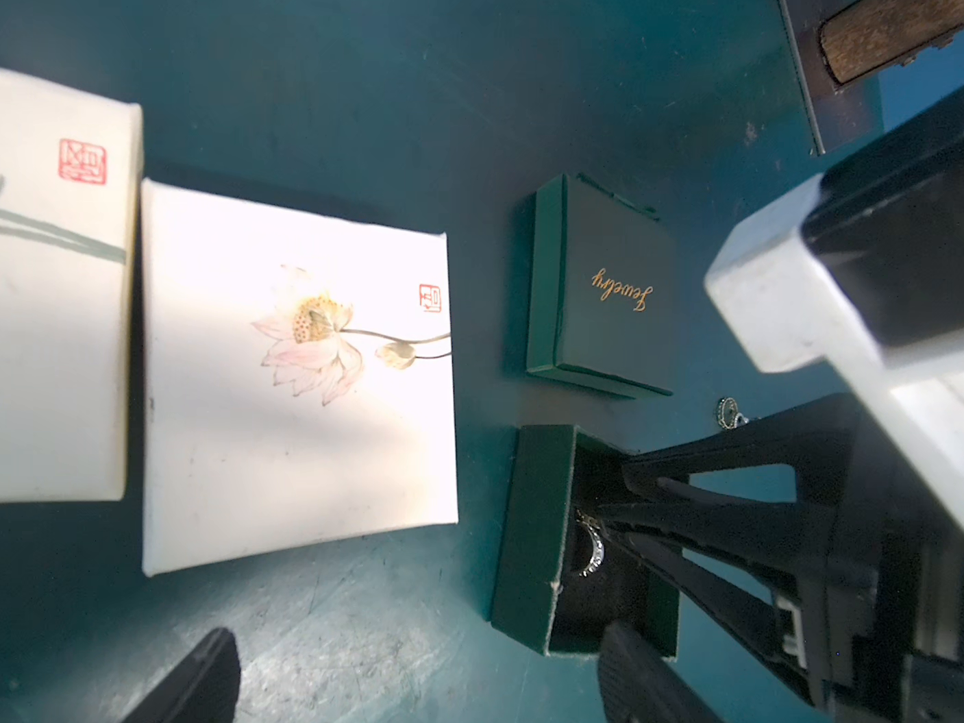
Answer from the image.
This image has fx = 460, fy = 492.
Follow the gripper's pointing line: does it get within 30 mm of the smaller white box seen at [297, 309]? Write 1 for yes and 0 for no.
0
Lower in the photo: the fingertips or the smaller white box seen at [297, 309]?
The fingertips.
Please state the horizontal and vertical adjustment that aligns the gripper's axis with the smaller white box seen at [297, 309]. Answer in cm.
3.3 cm left, 4.4 cm up.
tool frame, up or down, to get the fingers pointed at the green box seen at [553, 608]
Down.
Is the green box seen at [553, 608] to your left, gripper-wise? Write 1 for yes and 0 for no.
0
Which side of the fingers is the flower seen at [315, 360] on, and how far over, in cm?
2.9 cm left.
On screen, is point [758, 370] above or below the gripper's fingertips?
Above.
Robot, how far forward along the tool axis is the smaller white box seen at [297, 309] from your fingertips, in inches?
Around 2.2 in.
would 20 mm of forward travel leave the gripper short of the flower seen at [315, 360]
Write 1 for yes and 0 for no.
1
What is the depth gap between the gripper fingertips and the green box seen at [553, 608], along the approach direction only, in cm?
Around 5.0 cm.
